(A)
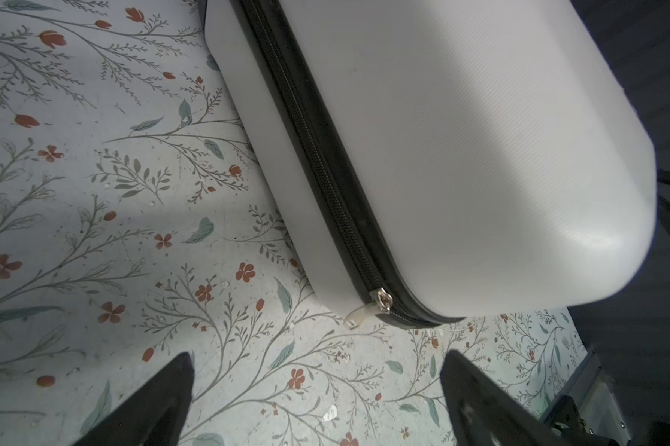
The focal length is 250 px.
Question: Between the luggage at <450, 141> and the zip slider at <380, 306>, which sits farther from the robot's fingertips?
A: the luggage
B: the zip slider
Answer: A

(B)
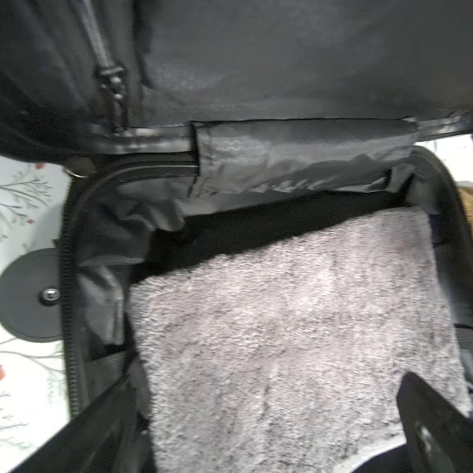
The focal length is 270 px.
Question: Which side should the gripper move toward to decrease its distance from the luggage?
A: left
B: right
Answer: A

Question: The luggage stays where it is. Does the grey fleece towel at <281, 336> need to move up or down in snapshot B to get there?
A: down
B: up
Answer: B

